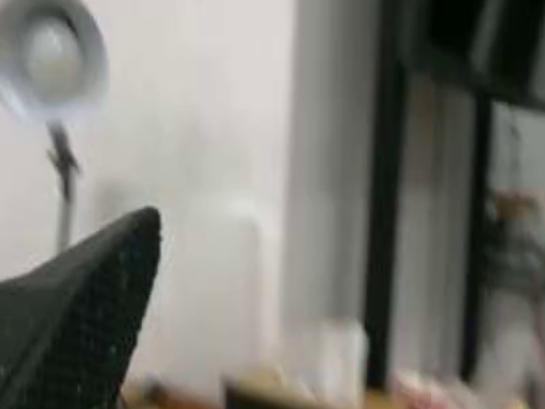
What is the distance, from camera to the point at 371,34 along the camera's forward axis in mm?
1066

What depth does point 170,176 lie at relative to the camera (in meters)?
1.034

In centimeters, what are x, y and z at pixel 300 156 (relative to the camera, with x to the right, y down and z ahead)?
(4.2, -5.2, 94.7)

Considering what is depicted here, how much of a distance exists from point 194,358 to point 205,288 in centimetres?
8.1

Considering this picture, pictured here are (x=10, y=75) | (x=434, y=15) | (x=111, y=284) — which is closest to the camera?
(x=111, y=284)

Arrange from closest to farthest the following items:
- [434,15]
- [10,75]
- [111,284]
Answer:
1. [111,284]
2. [10,75]
3. [434,15]

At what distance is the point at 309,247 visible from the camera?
98.5 centimetres

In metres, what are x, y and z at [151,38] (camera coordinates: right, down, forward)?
(-0.183, -0.193, 1.049)

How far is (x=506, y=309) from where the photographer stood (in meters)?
1.766

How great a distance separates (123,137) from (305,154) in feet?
1.022

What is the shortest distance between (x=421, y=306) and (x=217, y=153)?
544 mm

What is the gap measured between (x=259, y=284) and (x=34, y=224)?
0.501m

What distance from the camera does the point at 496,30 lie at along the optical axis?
1140mm

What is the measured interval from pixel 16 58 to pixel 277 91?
1.071 ft

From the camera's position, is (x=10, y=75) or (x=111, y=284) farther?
(x=10, y=75)

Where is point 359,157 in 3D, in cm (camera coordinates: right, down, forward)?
(14.4, -5.8, 106.8)

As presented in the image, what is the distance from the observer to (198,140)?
1.000 m

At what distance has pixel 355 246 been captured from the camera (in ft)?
3.568

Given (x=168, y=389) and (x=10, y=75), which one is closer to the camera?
(x=10, y=75)

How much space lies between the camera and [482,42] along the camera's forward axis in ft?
3.579

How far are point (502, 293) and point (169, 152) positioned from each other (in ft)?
3.666

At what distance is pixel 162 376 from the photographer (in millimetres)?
1016

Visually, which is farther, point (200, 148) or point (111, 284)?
point (200, 148)
